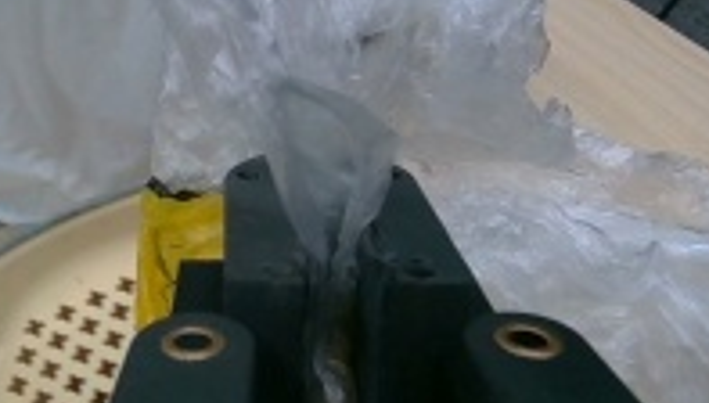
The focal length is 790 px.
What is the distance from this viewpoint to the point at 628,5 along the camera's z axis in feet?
1.78

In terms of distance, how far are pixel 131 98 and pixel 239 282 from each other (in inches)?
8.75

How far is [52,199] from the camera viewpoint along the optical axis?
1.095 feet

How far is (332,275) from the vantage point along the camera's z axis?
9.4 centimetres

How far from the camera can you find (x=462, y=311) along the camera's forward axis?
8.2 centimetres

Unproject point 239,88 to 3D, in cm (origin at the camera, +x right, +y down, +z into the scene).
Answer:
(-1.8, -1.8, 12.0)

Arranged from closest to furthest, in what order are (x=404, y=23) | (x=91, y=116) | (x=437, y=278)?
(x=437, y=278), (x=404, y=23), (x=91, y=116)

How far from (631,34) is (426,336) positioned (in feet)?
1.62

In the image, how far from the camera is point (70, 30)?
0.844 ft

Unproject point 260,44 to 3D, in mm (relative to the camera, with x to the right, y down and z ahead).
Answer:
(-14, -24, 117)

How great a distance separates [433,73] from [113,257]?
177mm

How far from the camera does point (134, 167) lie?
0.32 meters

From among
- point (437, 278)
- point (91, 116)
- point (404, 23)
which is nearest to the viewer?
point (437, 278)

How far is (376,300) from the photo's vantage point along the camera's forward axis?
83 millimetres

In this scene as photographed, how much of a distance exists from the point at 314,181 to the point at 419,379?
1.15 inches

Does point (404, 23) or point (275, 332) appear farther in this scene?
point (404, 23)

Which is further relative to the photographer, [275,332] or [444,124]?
[444,124]

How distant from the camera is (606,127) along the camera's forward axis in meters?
0.49

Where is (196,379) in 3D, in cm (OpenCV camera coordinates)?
(-1.4, 1.5, 6.7)

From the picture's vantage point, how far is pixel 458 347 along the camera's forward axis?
0.08 m

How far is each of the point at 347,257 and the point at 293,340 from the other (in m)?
0.01

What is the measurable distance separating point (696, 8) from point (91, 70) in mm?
1364
